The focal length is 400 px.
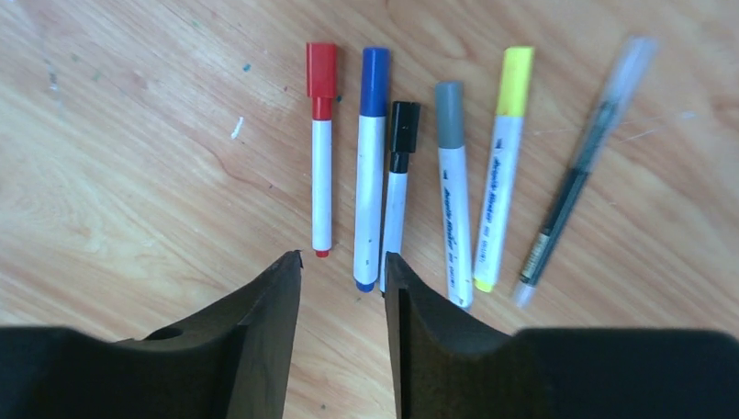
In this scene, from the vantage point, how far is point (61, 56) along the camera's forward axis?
18.0cm

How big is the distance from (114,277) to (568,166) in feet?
0.83

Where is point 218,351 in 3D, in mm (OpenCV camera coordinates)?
(-24, 23, 62)

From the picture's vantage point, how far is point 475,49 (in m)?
0.18

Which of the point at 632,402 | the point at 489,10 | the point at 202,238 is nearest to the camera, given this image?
the point at 632,402

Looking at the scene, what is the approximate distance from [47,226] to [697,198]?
34.6cm

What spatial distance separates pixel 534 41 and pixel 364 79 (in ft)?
0.26

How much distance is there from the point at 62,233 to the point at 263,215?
0.11 m

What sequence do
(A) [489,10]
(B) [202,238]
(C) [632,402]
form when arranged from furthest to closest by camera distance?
1. (B) [202,238]
2. (A) [489,10]
3. (C) [632,402]

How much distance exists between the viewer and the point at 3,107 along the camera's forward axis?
0.19 metres

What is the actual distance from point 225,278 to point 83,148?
0.321 feet

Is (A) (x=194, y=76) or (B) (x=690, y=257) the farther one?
(B) (x=690, y=257)

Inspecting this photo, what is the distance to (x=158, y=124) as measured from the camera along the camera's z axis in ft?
0.63

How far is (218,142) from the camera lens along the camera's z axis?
19.5 centimetres

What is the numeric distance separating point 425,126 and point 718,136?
0.14 metres

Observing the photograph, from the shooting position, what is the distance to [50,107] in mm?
188

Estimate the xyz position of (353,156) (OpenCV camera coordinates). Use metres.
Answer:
(-0.008, -0.026, 0.199)

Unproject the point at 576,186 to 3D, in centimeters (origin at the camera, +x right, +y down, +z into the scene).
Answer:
(10.3, -1.1, 19.8)

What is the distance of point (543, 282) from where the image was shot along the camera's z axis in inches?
8.78

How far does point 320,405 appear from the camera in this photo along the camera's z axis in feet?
0.82

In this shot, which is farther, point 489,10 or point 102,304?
point 102,304

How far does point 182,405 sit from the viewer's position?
5.5 cm

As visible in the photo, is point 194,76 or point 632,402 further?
point 194,76
